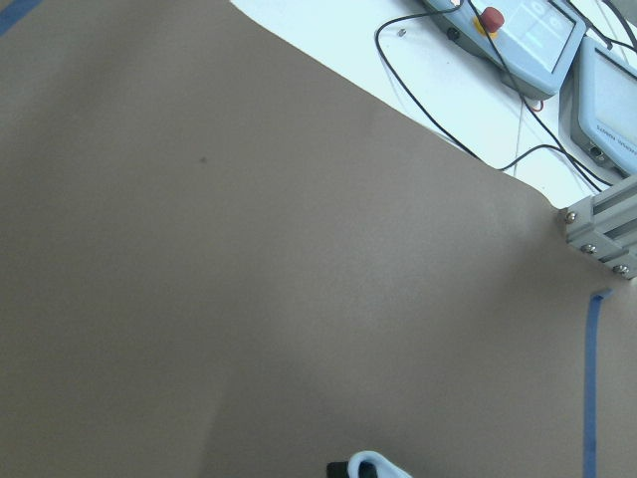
The z-distance from the camera to pixel (x=251, y=186) is 25cm.
The z-distance from the camera to pixel (x=152, y=61) is 26cm.
The z-distance from the camera to pixel (x=98, y=112) is 24cm.
The z-distance from the camera to pixel (x=269, y=290) is 23cm.
The z-distance from the camera to pixel (x=499, y=181) is 34cm.
